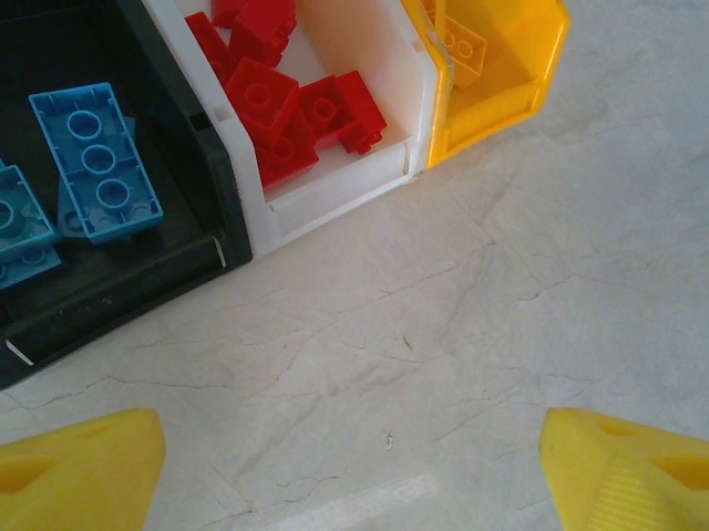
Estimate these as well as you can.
- if the hand moves 30 centimeters straight ahead, does it still fall short of the white bin @ (371, 66)
Answer yes or no.
- no
- How far ahead, along the approach direction, is the black bin @ (134, 290) from the gripper fingers? Answer in a sentence.
- I'd say 10.2 centimeters.
- How far must you still advance to be level with the yellow bin @ (504, 93)? Tell me briefly.
- 24.0 centimeters along the approach axis.
- What planar move lines the claw up with the white bin @ (371, 66), no forward motion? Answer in a sentence.
- Shift 1.4 centimeters to the right and 6.6 centimeters up.
- The gripper needs to line up with the yellow bin @ (504, 93); what side-to-side move does that take? Tell me briefly.
- Roughly 10.3 centimeters to the right.
- Give the lateral move that would center the gripper on the black bin @ (134, 290). Tell me briefly.
- Best guess: 9.6 centimeters to the left.
